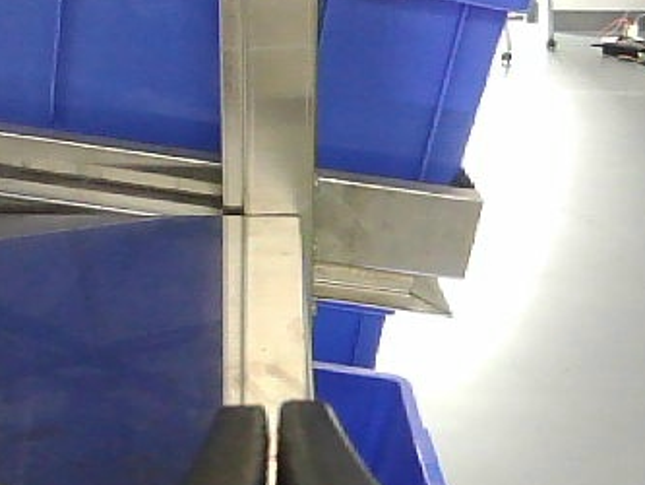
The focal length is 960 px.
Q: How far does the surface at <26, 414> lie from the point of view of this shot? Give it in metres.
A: 0.426 m
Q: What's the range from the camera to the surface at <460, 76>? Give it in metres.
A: 0.728 m
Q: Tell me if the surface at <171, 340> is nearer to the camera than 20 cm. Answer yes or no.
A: no
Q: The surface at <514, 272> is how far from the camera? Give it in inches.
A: 93.8 in
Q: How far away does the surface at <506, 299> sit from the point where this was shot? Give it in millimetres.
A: 2253 mm
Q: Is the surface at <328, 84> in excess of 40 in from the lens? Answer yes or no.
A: no
